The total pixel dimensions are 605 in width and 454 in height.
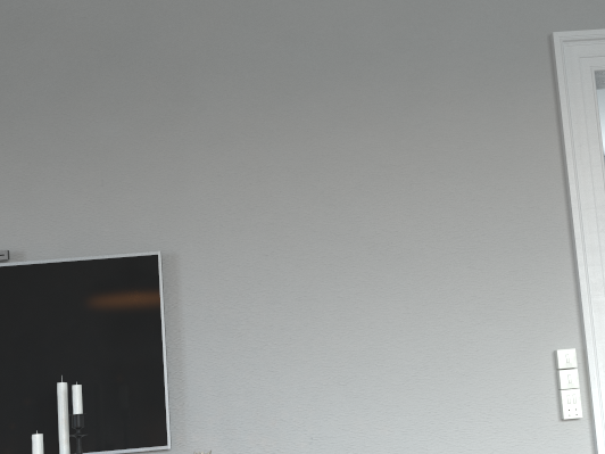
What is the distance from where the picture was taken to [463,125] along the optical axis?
326cm

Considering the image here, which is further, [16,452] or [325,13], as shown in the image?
[325,13]

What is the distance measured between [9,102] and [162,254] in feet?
2.27

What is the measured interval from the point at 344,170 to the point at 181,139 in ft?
1.74

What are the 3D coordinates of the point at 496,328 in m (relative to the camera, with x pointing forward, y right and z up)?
(3.16, 0.62, -0.32)

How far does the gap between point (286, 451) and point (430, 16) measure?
148 centimetres

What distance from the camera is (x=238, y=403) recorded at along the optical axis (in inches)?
125

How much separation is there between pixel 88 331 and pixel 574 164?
1.62 meters

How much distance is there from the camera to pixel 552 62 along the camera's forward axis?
3.28 metres

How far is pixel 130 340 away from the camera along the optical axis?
3172mm

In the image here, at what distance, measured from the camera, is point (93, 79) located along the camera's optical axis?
11.0 feet

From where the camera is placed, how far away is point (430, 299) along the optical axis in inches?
125

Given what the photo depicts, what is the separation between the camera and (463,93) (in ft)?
10.8

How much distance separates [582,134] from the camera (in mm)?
3219

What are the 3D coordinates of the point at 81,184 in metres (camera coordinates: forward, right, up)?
(3.30, -0.70, 0.13)

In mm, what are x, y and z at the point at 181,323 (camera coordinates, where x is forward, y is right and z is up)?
(3212, -375, -303)

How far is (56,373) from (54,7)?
1.18 m

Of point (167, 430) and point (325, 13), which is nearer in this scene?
point (167, 430)

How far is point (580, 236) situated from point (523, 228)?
0.60 ft

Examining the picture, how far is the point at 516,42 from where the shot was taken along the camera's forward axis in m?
3.30
